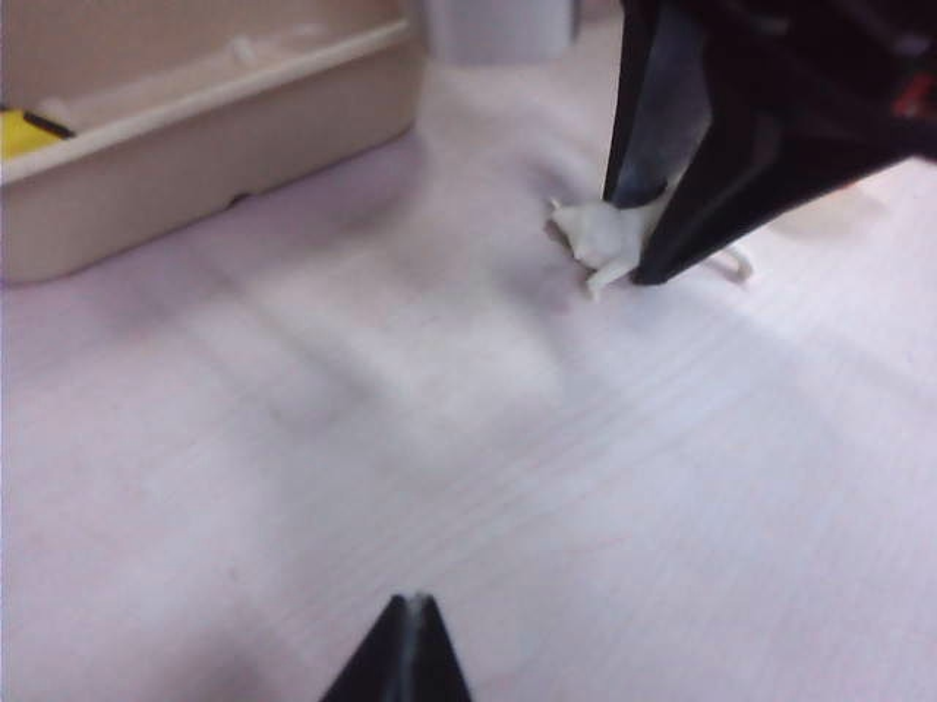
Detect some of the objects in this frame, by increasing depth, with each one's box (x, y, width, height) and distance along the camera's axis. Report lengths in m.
1. beige plastic tray: [1, 0, 421, 282]; 0.154 m
2. yellow and black object: [1, 107, 74, 54]; 0.197 m

